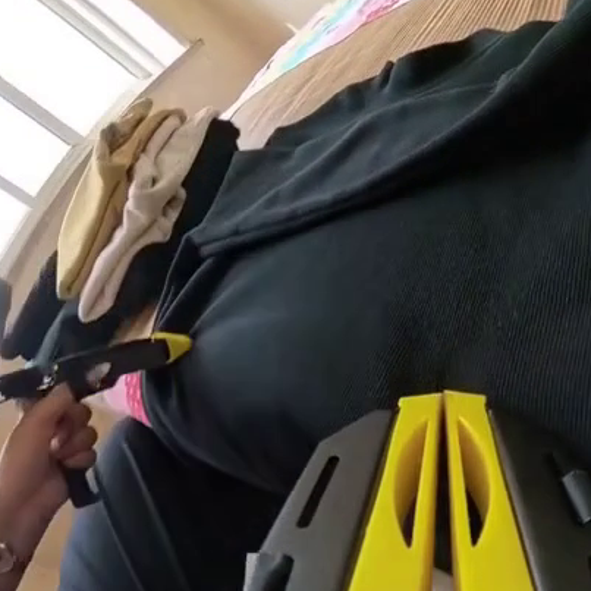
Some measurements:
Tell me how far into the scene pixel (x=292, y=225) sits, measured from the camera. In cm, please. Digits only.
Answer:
36.1
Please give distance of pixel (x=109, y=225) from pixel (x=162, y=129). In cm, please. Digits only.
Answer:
20.9
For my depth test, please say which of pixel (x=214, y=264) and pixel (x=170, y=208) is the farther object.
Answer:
pixel (x=170, y=208)
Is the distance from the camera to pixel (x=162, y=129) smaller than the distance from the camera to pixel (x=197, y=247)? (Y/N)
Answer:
N
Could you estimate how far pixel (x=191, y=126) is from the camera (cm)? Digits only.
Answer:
78.4
